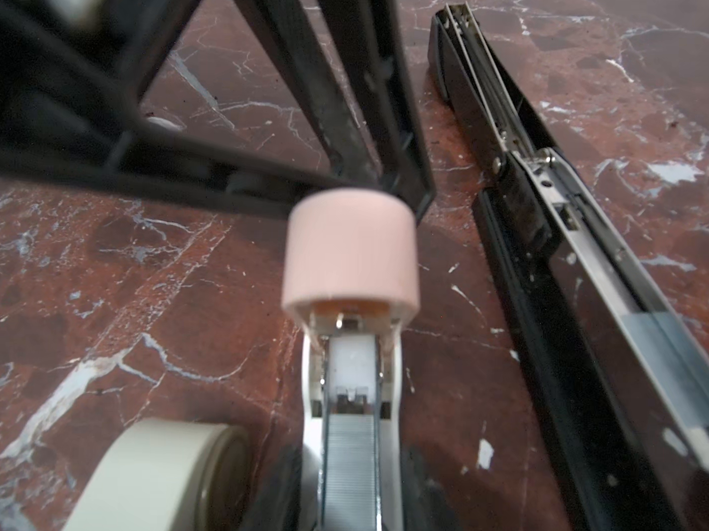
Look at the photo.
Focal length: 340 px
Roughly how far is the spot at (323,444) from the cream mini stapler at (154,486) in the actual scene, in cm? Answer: 3.7
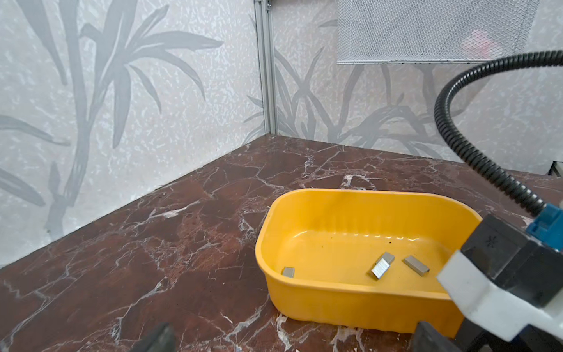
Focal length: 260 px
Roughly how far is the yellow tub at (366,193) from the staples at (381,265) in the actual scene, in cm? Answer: 8.7
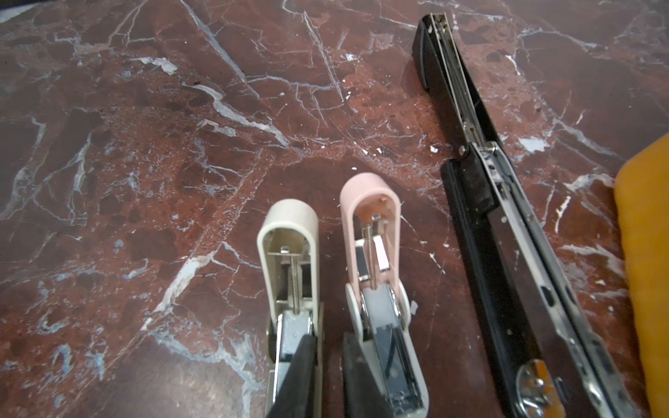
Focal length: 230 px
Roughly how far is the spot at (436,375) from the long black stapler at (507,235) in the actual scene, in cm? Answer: 7.9
